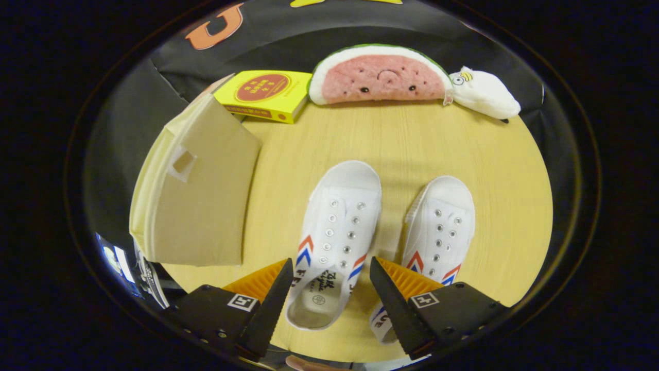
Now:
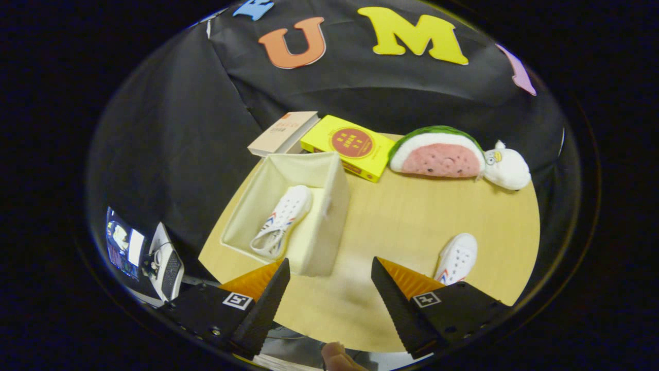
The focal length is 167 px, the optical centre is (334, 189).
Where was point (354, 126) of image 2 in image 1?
[270, 72]
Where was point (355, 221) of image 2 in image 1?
[263, 180]
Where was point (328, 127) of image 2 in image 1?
[238, 81]
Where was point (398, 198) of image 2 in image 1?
[323, 137]
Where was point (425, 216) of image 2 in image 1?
[367, 155]
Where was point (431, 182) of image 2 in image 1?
[374, 109]
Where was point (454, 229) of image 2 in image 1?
[424, 171]
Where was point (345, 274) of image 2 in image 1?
[255, 259]
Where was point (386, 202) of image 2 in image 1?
[305, 146]
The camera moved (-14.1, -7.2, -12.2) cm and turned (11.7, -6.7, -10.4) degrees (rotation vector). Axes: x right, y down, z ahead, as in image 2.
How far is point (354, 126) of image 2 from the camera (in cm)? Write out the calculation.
Match in image 1: (270, 72)
Lens distortion: too large to triangulate
Depth ≈ 51.5 cm
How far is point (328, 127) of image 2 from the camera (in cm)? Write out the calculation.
Match in image 1: (238, 81)
Lens distortion: too large to triangulate
Depth ≈ 50.7 cm
